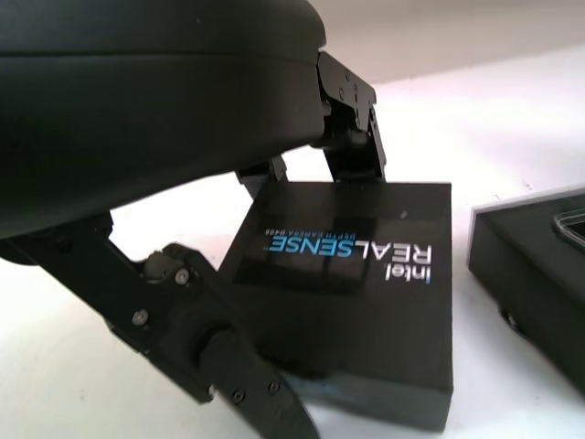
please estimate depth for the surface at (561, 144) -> Approx. 261 mm.
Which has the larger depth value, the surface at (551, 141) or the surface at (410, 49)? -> The surface at (410, 49).
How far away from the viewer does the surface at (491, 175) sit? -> Approx. 246 mm.
